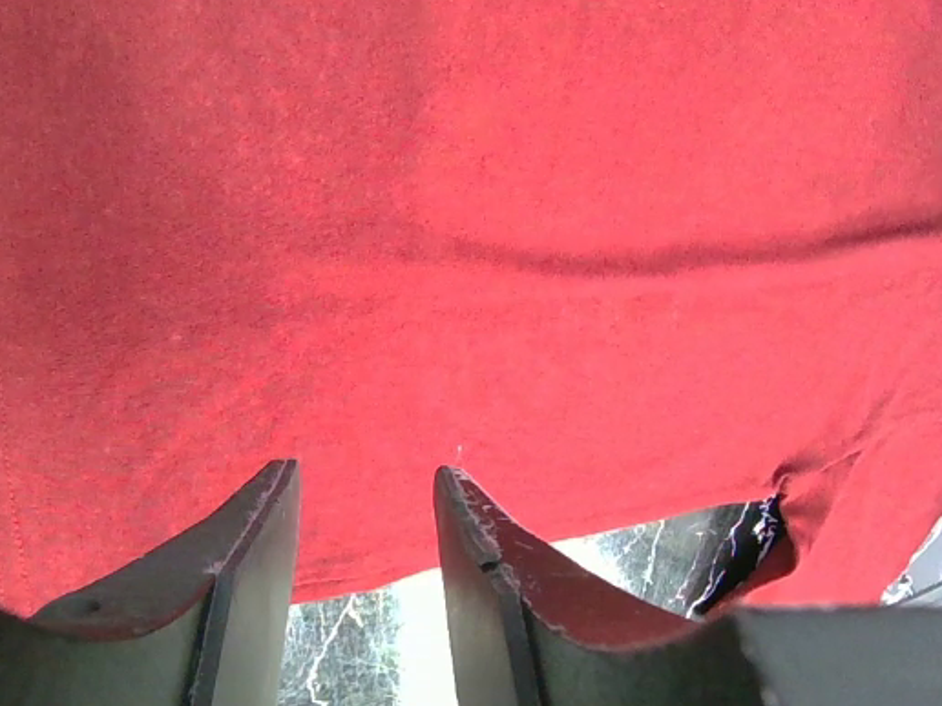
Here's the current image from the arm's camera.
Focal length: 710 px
Relative to my fingers, the maroon cloth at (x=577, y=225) is on my right.
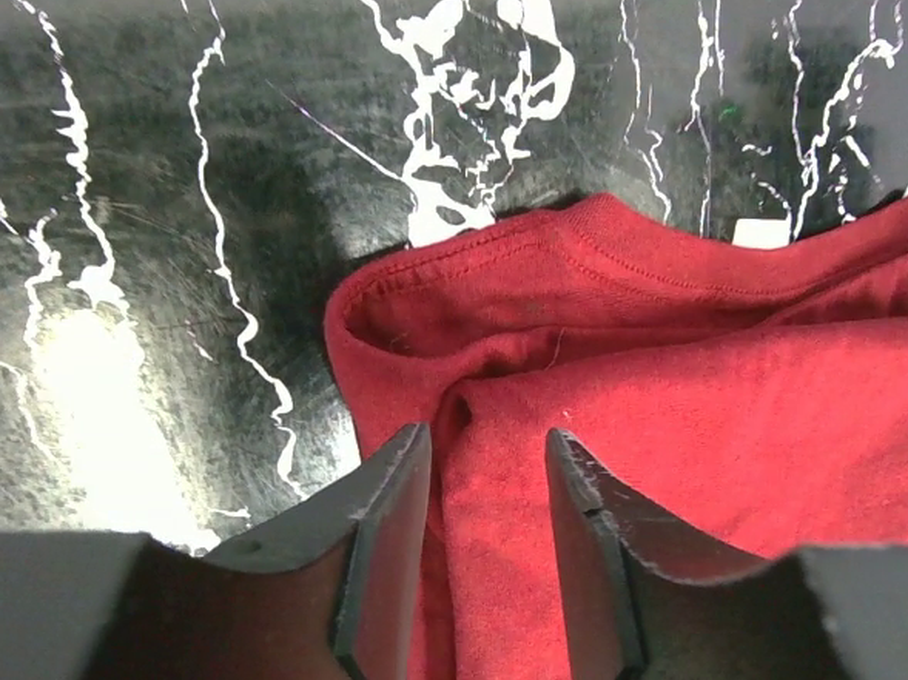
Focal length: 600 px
Relative to my fingers, the maroon cloth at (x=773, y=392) is on my right.
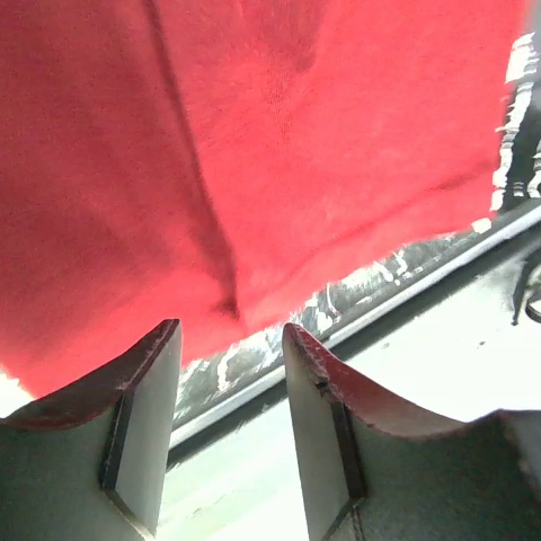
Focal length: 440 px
Relative to my fingers, the maroon cloth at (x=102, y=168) is on my left.
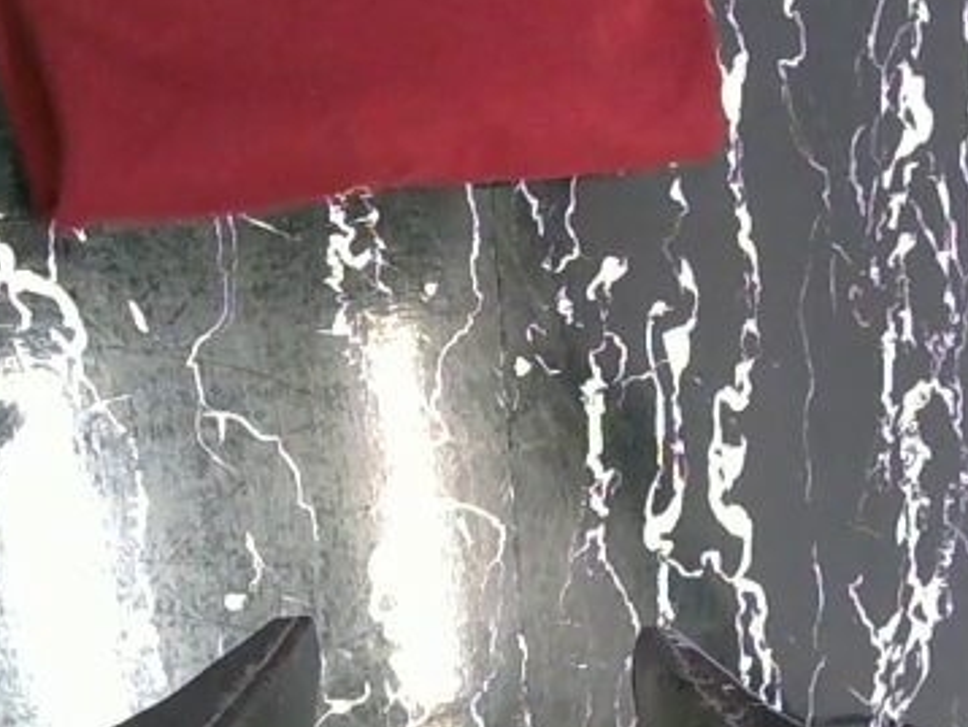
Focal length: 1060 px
Relative to my fingers, the maroon cloth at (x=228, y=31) is on my left.
